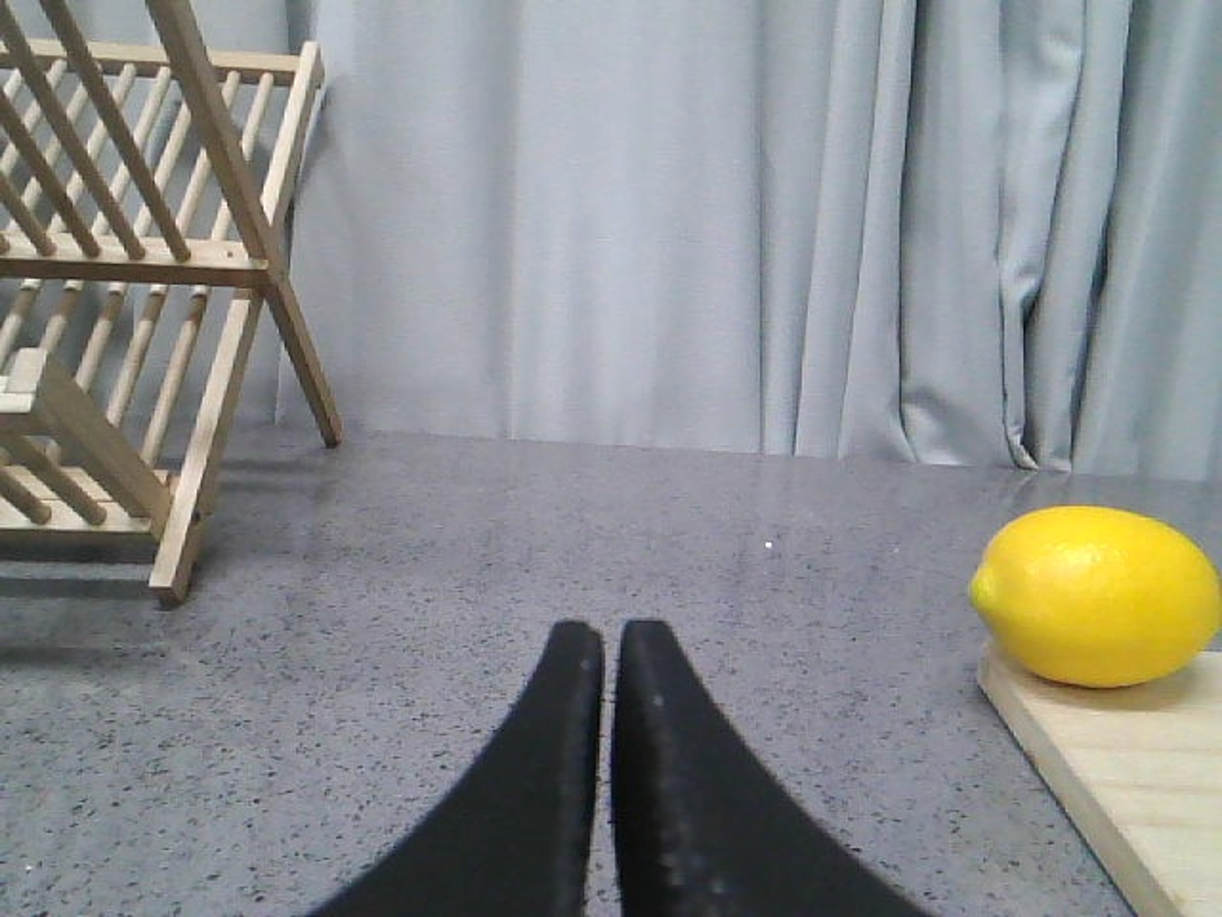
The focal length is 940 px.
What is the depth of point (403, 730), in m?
0.335
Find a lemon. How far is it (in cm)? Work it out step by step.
Pixel: (1100, 597)
Endpoints: (1095, 507), (1095, 686)
Span in pixels = 686 - 507 = 179 px
Real span ~ 6.3 cm
Depth = focal length * real span / span in pixels = 940 * 6.3 / 179 = 33.1 cm
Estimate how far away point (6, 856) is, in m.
0.264
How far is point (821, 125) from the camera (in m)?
0.670
